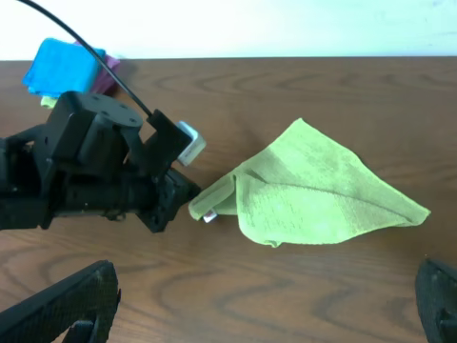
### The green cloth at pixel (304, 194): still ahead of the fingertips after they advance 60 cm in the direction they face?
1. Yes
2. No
2

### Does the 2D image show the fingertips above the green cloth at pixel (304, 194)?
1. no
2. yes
1

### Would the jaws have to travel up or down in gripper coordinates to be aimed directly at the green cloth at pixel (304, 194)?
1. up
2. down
2

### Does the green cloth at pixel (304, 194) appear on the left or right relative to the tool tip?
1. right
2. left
1

